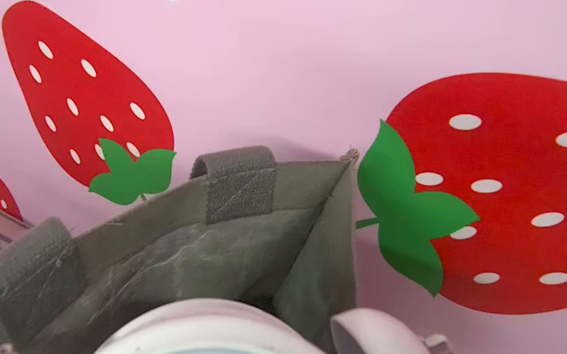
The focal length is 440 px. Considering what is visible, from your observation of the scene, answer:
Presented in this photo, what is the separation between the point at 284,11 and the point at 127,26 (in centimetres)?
12.0

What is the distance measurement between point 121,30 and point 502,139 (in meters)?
0.254

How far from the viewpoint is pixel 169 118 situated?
0.349 meters

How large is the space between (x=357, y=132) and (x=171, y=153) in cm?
15.7

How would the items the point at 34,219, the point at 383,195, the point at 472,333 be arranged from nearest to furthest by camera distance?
the point at 383,195 < the point at 472,333 < the point at 34,219

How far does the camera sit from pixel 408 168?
299 mm

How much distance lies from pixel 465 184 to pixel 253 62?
0.148 m

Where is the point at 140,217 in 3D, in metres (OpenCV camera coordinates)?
(-0.061, 0.016, 0.181)

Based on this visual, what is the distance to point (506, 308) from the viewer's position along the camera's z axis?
330 millimetres

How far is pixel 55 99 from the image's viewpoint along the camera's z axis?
1.266 feet

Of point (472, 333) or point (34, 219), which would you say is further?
point (34, 219)

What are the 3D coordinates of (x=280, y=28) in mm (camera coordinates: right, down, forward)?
(-5, -81, 279)

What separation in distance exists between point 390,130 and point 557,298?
0.493ft

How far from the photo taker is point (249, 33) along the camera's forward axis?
28.7 cm

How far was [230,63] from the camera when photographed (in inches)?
11.92

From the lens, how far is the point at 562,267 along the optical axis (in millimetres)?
299

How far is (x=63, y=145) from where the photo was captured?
418 mm

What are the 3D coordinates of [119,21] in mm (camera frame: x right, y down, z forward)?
(-120, -104, 317)

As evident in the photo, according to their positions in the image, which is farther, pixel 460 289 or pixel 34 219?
pixel 34 219

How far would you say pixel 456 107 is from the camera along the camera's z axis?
26.9 cm

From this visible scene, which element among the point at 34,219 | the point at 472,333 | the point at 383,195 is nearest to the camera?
the point at 383,195

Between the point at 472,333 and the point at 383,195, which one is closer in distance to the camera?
the point at 383,195

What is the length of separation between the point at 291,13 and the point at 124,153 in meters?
0.201
